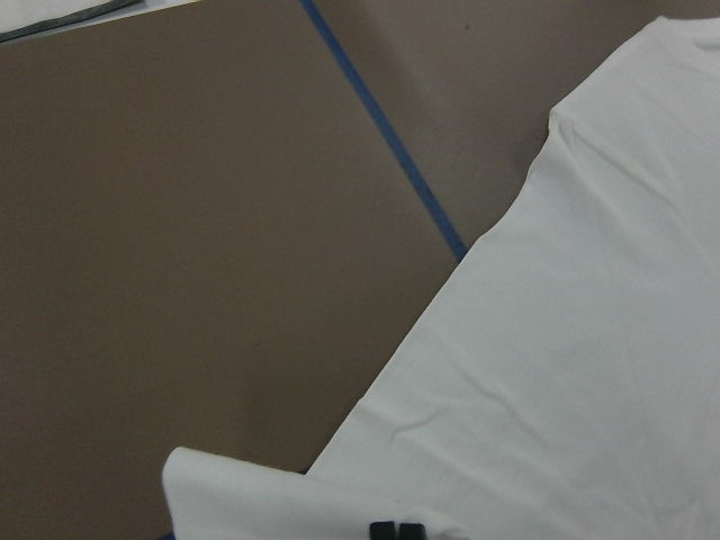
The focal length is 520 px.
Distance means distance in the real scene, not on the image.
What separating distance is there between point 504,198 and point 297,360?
196 mm

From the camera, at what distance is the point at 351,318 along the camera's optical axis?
33.3 cm

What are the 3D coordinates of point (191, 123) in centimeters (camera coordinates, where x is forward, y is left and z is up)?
(39.9, 12.8, 11.4)

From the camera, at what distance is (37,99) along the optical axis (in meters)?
0.392

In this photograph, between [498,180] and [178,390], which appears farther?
[498,180]

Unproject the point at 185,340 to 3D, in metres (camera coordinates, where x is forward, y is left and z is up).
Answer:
(0.317, 0.106, -0.041)

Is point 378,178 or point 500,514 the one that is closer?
point 500,514

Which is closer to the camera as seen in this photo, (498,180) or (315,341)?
(315,341)

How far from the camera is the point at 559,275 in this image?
360 millimetres

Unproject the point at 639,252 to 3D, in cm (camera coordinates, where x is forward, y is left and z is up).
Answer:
(37.5, -20.0, 1.5)

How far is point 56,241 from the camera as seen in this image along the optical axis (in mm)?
344

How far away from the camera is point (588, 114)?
1.444 feet

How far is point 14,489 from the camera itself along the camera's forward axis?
270mm

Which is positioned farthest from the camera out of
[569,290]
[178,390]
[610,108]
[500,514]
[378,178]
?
[610,108]

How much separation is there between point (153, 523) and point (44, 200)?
230mm

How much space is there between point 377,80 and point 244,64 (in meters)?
0.110

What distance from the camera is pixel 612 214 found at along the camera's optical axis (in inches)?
15.36

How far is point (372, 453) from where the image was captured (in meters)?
0.291

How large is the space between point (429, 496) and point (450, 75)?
1.121ft

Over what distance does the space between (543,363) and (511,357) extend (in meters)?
0.021

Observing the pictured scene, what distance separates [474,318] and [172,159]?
24.5 centimetres

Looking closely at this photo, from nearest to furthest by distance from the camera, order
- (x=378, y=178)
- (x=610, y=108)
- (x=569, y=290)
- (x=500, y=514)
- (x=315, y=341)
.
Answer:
(x=500, y=514)
(x=315, y=341)
(x=569, y=290)
(x=378, y=178)
(x=610, y=108)

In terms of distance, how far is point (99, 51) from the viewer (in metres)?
0.401
